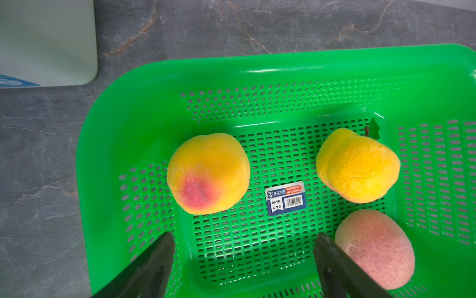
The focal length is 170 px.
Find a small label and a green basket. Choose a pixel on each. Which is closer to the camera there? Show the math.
Small label: at (285, 197), depth ≈ 22.1 cm
Green basket: at (278, 100), depth ≈ 17.5 cm
Depths: 17.5 < 22.1
Closer to the camera: green basket
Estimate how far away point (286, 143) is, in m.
0.223
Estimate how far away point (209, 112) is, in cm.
17.2
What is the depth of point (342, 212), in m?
0.235
